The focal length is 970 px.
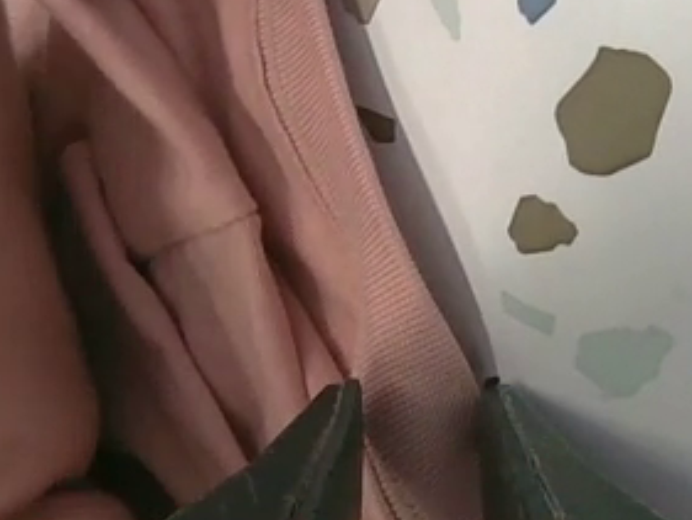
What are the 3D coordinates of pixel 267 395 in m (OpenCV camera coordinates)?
(-0.013, 0.023, 0.167)

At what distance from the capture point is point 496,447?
120 millimetres

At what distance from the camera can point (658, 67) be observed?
0.368 ft

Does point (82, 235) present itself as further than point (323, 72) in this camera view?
Yes

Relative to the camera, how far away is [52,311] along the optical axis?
17.0 centimetres

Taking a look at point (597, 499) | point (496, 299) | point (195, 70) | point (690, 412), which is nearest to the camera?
point (597, 499)

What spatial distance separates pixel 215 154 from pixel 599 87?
73mm

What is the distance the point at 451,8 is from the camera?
0.138 metres

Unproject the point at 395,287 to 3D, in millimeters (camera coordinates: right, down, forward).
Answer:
(8, 4, 149)

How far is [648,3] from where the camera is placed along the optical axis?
0.111m

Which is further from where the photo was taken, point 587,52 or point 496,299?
point 496,299

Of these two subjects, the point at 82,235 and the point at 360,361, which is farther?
the point at 82,235

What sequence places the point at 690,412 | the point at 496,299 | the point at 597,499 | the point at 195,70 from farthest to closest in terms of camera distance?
1. the point at 195,70
2. the point at 496,299
3. the point at 690,412
4. the point at 597,499

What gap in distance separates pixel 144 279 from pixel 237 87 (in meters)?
0.040

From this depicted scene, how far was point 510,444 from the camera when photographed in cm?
11.6

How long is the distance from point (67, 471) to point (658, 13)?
118 millimetres

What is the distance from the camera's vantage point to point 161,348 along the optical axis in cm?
17.7

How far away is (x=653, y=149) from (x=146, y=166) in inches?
3.67

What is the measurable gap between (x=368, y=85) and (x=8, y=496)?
8.6 centimetres

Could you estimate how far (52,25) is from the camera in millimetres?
188

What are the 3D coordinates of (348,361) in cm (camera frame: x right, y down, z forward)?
(0.1, 1.7, 16.6)

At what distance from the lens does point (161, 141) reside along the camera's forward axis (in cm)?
17.1

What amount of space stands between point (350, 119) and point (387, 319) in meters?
0.031
